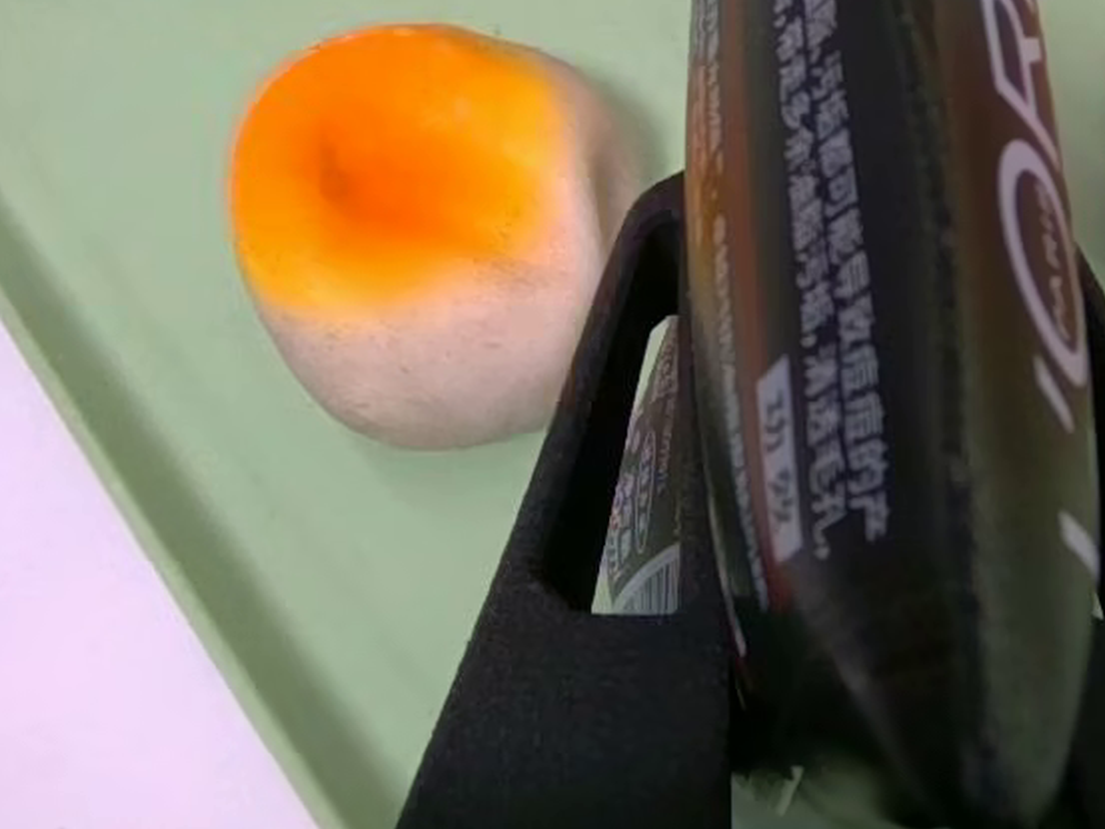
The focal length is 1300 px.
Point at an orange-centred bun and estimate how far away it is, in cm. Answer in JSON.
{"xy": [432, 164], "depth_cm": 18.1}
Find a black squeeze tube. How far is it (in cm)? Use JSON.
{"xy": [886, 304], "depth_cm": 6.3}
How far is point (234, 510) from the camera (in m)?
0.20
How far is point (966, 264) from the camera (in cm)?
6.2
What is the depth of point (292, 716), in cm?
18.1
